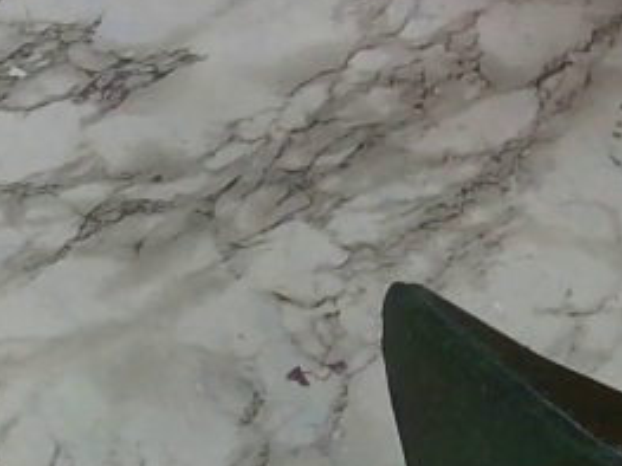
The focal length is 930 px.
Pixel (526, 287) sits 16 inches from the camera.
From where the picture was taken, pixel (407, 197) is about 17 inches away.
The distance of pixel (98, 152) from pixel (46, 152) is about 1 inch.
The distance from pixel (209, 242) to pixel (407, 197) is 4 inches.
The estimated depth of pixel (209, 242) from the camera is 16 inches.
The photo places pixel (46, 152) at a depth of 16 inches.
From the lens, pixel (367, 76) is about 18 inches away.
